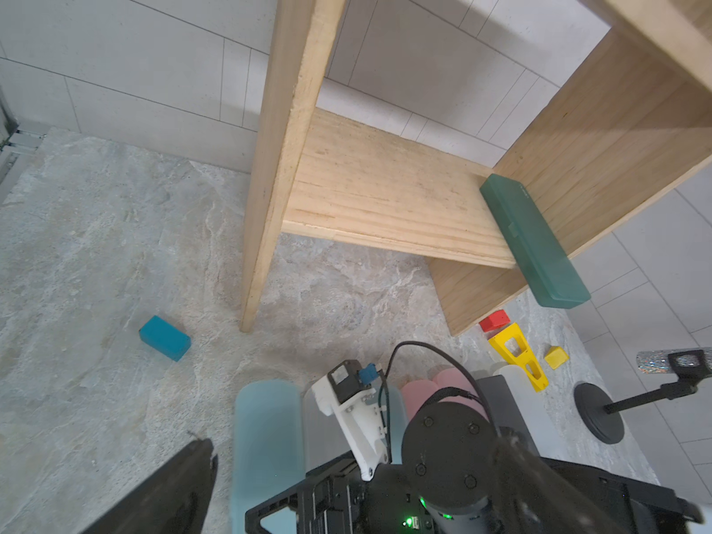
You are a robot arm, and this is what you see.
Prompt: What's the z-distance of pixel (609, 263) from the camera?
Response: Around 73.2 cm.

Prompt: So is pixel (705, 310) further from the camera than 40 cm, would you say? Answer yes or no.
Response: Yes.

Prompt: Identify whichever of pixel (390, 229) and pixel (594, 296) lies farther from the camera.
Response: Pixel (594, 296).

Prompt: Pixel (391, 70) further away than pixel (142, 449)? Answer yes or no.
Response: Yes.

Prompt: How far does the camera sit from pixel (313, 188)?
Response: Around 29.7 cm.

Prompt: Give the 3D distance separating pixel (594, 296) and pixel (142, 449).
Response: Around 94.5 cm.

